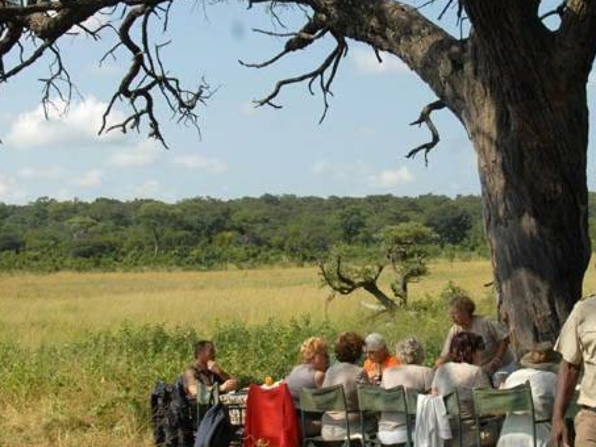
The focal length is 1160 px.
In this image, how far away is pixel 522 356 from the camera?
7.66 meters

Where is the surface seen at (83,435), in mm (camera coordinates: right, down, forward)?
(-1601, 1597, 8866)

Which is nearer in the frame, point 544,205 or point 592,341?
point 592,341

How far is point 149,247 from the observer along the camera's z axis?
65597 millimetres

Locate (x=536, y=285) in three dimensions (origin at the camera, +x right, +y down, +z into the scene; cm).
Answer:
(170, 45, 817)

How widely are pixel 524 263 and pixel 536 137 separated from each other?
92 cm

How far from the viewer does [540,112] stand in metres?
7.95

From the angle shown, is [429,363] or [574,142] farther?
[429,363]

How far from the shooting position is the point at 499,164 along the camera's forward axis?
819 centimetres

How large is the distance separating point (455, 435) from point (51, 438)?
12.3 ft

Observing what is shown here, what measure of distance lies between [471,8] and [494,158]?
1106 millimetres

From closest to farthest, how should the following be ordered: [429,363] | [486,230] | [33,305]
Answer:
[486,230] < [429,363] < [33,305]

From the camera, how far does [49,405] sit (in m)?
10.1

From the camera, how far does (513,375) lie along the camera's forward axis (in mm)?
6711

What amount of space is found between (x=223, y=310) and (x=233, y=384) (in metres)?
16.2

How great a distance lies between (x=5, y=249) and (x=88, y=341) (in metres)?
55.1

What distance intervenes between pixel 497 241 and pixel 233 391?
2.17 metres

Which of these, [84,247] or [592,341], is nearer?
[592,341]

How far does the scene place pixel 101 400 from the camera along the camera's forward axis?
10.1 meters

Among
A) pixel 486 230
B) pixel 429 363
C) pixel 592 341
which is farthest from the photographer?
pixel 429 363

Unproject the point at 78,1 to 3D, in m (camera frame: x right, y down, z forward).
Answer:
(-1.82, -1.84, 9.88)

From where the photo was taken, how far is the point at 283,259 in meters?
58.5

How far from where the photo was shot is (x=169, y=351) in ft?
40.9
